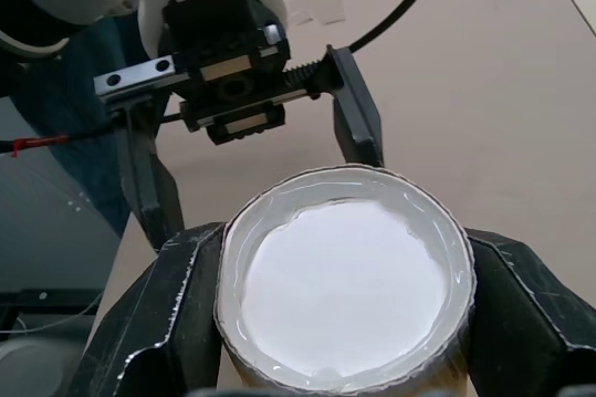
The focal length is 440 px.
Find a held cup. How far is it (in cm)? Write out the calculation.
Pixel: (347, 273)
Edge pixels: (219, 274), (473, 300)
Span in the image = √((473 - 219)² + (300 - 274)²) = 255 px
Physical span ≈ 4.9 cm
Distance = focal length · physical span / span in the image = 440 · 4.9 / 255 = 8.5 cm
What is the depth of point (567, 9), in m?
0.43
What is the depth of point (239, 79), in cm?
17.8
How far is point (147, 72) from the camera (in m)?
0.16
